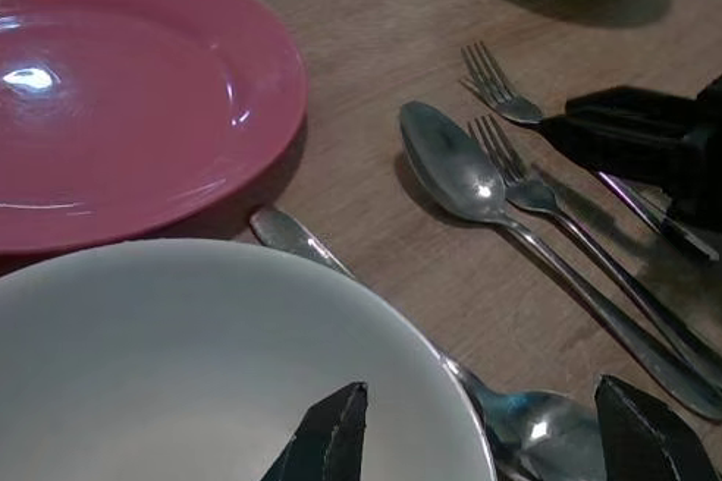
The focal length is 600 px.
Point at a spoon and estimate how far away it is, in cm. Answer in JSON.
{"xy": [452, 169], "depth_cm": 27.7}
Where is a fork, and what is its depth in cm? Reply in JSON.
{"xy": [529, 191], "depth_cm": 29.4}
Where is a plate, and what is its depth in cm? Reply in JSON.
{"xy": [147, 465], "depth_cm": 17.7}
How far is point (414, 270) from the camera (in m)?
0.26
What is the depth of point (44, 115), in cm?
25.0
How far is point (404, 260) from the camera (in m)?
0.26
